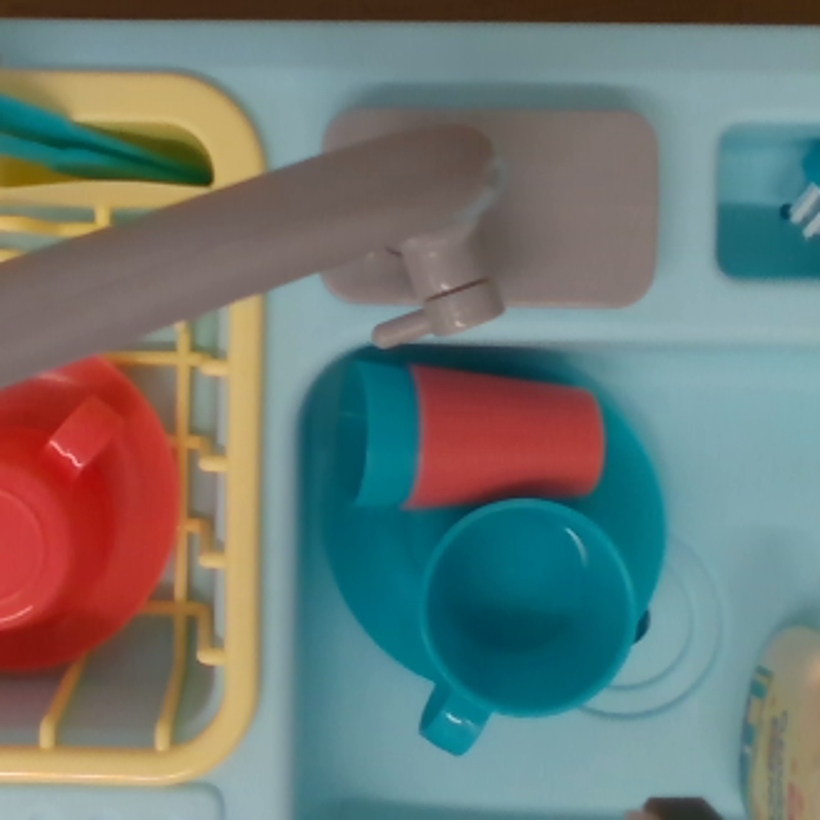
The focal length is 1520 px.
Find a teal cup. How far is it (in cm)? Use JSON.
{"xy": [519, 604], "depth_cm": 44.9}
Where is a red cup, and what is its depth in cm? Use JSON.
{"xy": [502, 437], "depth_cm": 41.2}
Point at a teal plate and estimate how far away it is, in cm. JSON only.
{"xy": [370, 564], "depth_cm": 44.1}
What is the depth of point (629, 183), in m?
0.37
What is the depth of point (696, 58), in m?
0.39
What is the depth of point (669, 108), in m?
0.39
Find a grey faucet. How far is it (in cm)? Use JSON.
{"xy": [66, 315], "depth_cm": 21.8}
